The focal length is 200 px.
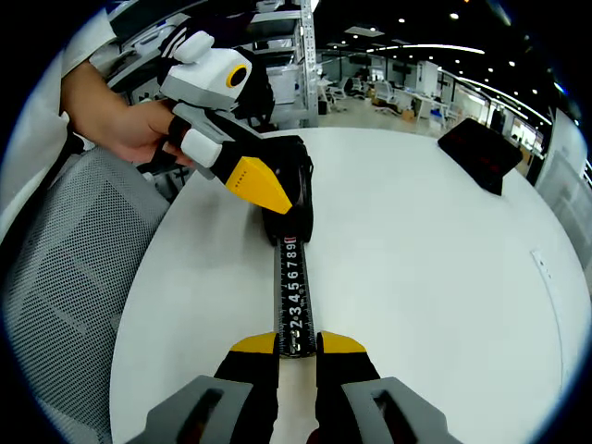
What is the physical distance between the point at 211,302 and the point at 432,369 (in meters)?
0.19

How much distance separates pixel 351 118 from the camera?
285.2 cm

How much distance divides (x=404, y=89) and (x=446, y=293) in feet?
17.23

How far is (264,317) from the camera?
138 millimetres

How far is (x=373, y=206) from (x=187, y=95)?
0.746 feet

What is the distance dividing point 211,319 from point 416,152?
448mm

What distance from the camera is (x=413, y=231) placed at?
18.7 centimetres

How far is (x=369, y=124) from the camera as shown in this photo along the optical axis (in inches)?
104.42

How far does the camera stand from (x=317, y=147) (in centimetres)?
34.2

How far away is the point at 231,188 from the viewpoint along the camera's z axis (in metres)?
0.13

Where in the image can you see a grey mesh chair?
[65,278]

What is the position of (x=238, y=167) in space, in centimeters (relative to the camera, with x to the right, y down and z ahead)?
(-4.3, -4.7, 12.7)

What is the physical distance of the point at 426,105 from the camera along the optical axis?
2868 mm

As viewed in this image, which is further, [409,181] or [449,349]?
[409,181]

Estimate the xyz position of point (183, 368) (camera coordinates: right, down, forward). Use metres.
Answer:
(-0.089, 0.104, 0.105)

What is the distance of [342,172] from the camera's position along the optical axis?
0.894 feet

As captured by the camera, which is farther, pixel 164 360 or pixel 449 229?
pixel 449 229

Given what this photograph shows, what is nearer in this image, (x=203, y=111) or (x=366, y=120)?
(x=203, y=111)
